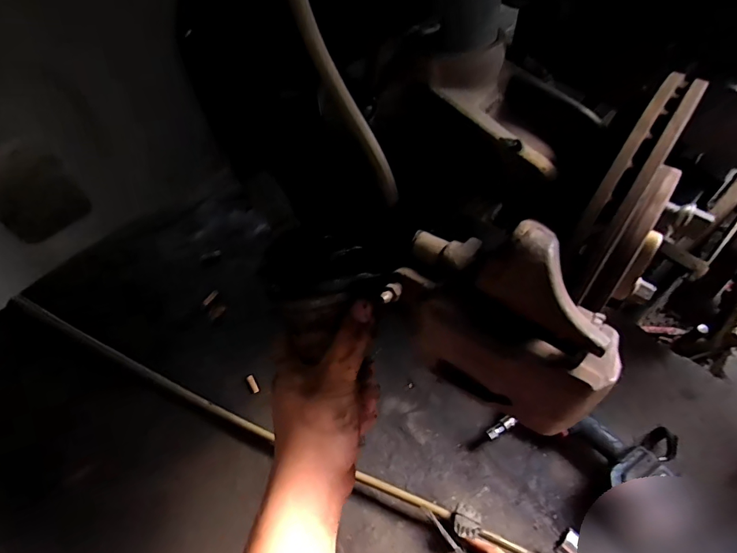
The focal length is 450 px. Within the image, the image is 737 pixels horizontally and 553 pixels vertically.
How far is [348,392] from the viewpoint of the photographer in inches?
12.55

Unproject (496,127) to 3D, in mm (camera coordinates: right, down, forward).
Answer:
(82, -95, 284)

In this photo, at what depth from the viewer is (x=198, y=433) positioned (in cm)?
71.3

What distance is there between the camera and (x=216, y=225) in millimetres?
916

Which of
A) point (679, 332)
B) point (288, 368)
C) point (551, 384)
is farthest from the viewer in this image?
point (679, 332)

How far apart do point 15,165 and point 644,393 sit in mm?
845

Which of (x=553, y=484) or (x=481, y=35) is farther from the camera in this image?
(x=553, y=484)

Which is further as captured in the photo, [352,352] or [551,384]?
[352,352]

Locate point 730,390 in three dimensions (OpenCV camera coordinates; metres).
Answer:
(0.635, 0.200, 0.765)

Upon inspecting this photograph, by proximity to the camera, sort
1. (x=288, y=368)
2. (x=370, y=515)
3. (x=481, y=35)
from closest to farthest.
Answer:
1. (x=481, y=35)
2. (x=288, y=368)
3. (x=370, y=515)

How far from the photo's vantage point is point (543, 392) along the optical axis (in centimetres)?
25.5

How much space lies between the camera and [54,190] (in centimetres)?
33.5

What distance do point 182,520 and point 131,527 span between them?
7.3cm

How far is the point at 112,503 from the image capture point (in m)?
0.680

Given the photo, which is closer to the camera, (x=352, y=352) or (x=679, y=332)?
(x=352, y=352)

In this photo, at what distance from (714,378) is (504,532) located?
0.480 m

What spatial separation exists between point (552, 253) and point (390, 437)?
559mm

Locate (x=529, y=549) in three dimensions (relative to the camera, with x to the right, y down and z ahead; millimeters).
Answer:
(225, 379, 619)

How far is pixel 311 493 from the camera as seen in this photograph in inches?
11.77

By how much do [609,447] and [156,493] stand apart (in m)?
0.676

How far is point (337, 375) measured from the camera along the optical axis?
31.8cm

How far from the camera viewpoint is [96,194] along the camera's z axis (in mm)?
355

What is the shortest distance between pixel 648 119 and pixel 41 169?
1.262 feet
